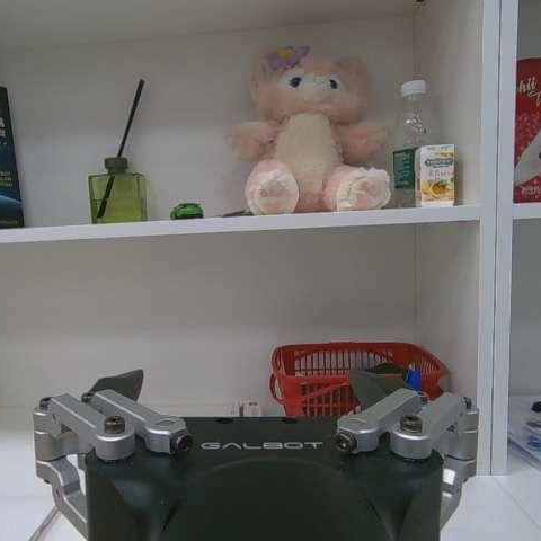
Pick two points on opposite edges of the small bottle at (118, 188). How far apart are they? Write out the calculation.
True span ≈ 9.7 cm
Edges: (89, 191), (144, 187)
Apparent span = sqrt((144 - 89)^2 + (191 - 187)^2) = 55 px
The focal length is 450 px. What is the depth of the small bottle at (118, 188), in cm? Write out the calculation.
Depth = focal length * true span / apparent span = 450 * 9.7 / 55 = 79.4 cm
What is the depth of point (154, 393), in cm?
85.0
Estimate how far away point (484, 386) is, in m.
0.557
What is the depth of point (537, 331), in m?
0.780
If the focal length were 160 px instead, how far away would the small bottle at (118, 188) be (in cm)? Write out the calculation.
Depth = focal length * true span / apparent span = 160 * 9.7 / 55 = 28.2 cm
